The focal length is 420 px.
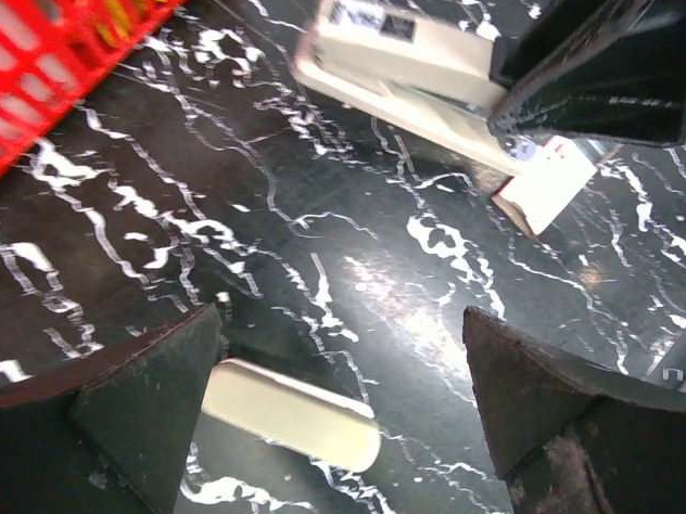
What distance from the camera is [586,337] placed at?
29.9cm

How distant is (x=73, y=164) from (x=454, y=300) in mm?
267

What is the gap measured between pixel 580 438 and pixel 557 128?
162 mm

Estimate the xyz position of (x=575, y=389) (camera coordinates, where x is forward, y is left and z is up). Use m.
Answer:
(0.077, -0.043, -0.025)

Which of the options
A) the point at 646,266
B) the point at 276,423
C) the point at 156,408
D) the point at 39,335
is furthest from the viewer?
the point at 646,266

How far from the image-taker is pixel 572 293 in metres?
0.30

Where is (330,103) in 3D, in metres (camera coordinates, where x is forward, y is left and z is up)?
(0.294, 0.009, 0.106)

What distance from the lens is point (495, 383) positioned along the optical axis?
117 mm

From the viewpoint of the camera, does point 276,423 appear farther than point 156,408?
Yes

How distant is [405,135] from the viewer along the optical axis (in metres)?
0.30

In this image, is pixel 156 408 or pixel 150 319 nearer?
pixel 156 408

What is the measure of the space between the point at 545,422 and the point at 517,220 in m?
0.23

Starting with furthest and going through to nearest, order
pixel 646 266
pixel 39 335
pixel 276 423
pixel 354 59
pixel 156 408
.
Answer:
pixel 646 266
pixel 39 335
pixel 276 423
pixel 354 59
pixel 156 408

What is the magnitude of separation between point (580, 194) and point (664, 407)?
28.6cm

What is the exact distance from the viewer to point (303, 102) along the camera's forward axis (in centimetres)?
29.2

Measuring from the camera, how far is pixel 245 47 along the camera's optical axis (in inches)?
11.47

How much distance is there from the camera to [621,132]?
180 millimetres

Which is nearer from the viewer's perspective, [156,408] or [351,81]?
[156,408]

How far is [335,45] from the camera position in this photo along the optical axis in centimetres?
19.1

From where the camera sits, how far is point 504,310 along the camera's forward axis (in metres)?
0.29

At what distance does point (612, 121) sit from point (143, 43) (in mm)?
284

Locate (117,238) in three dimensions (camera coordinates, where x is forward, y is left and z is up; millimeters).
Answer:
(271, 145, 12)

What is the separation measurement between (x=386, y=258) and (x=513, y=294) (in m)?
0.09
